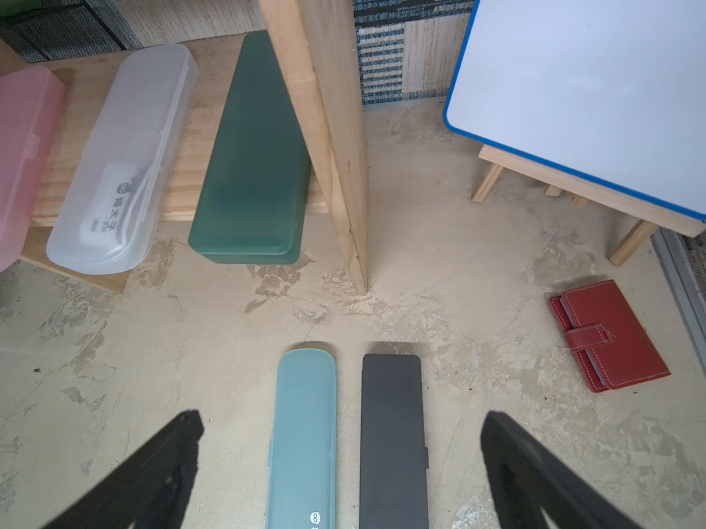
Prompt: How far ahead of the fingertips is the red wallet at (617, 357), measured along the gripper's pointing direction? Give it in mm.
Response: 187 millimetres

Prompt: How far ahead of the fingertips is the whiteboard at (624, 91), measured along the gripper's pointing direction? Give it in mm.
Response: 257 millimetres

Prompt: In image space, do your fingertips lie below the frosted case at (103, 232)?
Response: yes

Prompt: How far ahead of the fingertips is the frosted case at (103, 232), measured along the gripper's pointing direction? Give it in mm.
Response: 139 millimetres

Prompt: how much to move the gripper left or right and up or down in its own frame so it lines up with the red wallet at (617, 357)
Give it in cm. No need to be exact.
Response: right by 30 centimetres; down by 14 centimetres

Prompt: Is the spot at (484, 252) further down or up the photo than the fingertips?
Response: up

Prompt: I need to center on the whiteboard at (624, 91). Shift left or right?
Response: right

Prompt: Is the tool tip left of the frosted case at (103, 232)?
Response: no

